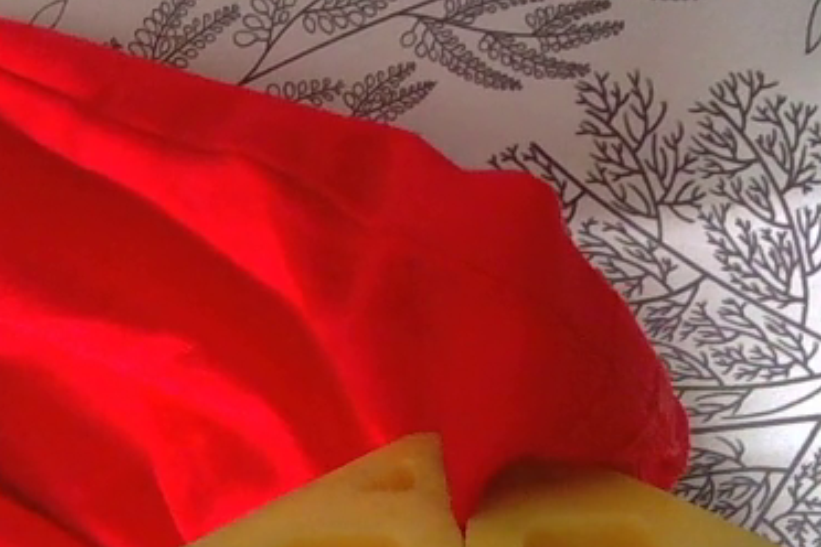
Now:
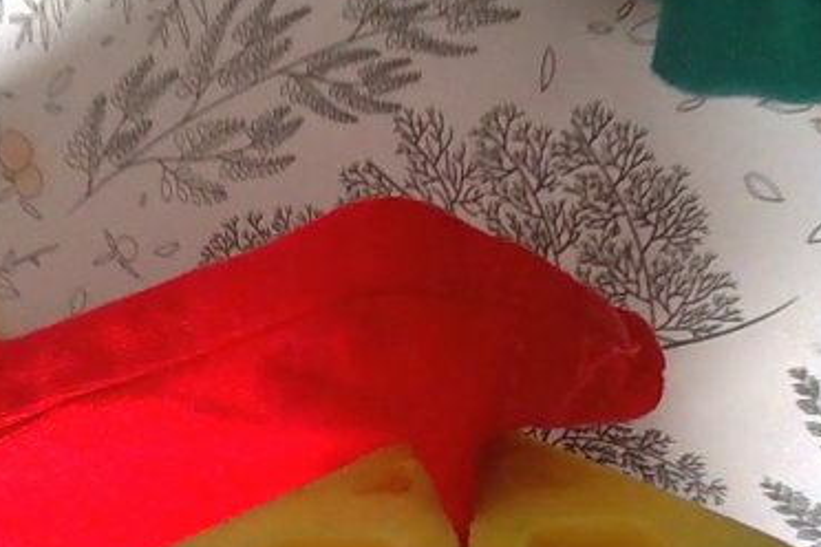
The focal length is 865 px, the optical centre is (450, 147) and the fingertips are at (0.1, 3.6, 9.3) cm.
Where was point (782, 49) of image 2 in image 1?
out of view
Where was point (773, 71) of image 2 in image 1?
out of view
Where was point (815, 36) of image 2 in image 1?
out of view
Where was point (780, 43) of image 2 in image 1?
out of view
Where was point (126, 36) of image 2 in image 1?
out of view
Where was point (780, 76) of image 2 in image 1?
out of view
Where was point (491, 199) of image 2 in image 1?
[715, 201]
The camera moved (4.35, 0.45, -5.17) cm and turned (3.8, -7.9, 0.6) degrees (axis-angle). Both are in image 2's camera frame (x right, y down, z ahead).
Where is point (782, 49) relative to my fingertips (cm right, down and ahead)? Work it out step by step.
Match in image 1: out of view, so can't triangulate
Depth ≈ 13.3 cm
Right of the camera = (x − centre x) × depth / focal length = (782 − 450) × 13.3 / 865 = 5.1 cm
Down from the camera = (y − centre y) × depth / focal length = (49 − 147) × 13.3 / 865 = -1.5 cm
From the fingertips = (right, down, depth) − fingertips = (5.1, -1.5, 13.3) − (0.1, 3.6, 9.3) = (5.0, -5.1, 4.0) cm
Would the fingertips close on that exact spot? no
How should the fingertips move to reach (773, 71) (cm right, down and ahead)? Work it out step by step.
Match in image 1: out of view, so can't triangulate
Depth ≈ 13.4 cm
Right of the camera = (x − centre x) × depth / focal length = (773 − 450) × 13.4 / 865 = 5.0 cm
Down from the camera = (y − centre y) × depth / focal length = (71 − 147) × 13.4 / 865 = -1.2 cm
From the fingertips = (right, down, depth) − fingertips = (5.0, -1.2, 13.4) − (0.1, 3.6, 9.3) = (4.9, -4.8, 4.1) cm
Would the fingertips close on that exact spot? no
